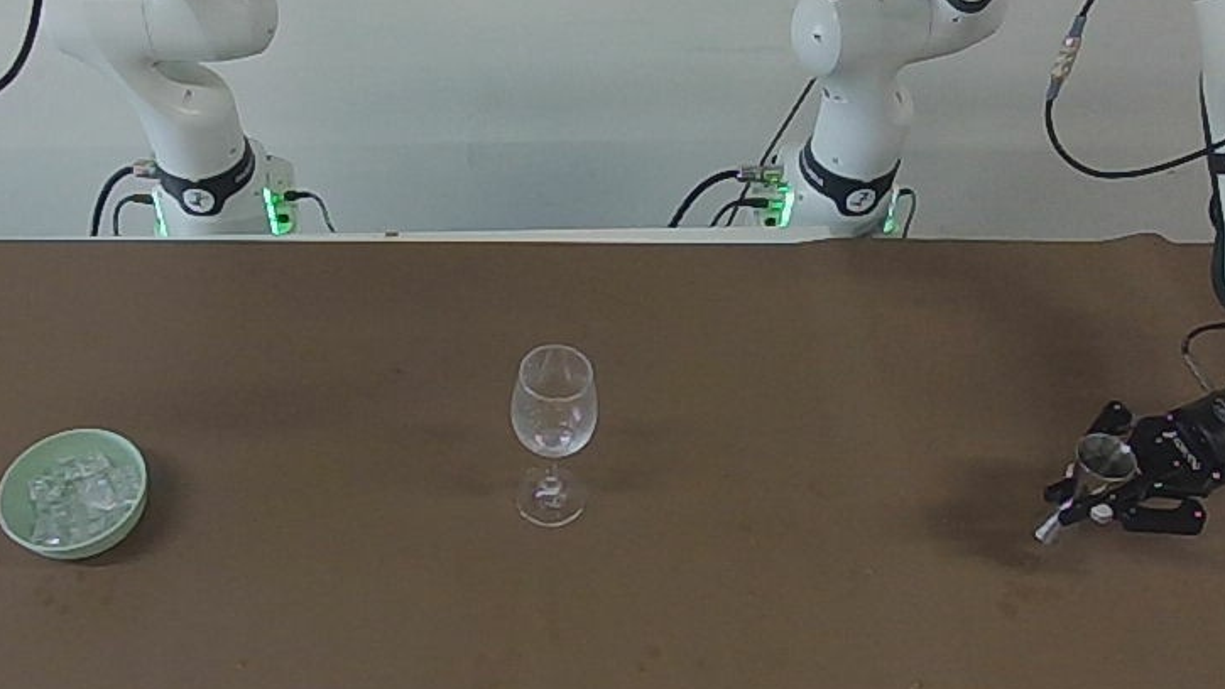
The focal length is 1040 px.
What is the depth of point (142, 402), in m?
1.098
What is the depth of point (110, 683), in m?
0.916
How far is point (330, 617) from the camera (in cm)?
95.7
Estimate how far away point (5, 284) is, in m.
1.193
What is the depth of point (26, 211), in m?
1.973
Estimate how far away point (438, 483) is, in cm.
104.6
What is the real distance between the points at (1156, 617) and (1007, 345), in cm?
33.7
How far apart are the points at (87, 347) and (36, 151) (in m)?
0.918
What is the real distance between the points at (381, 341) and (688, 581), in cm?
43.3
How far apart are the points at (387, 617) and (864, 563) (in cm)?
45.8
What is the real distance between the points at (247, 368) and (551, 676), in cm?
48.0
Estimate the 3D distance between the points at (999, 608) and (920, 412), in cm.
23.1
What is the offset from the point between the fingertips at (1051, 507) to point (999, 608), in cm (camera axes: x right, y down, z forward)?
-2.1, 9.8, 5.6
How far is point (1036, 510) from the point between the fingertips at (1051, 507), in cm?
12.7
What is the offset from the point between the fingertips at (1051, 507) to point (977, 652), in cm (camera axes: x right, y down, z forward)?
-5.2, 13.4, 3.1
